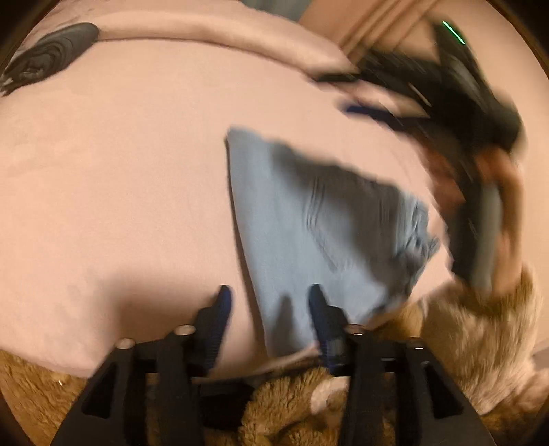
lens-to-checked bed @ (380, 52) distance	Not found
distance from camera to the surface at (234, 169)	0.176 metres
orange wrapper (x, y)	No orange wrapper in view
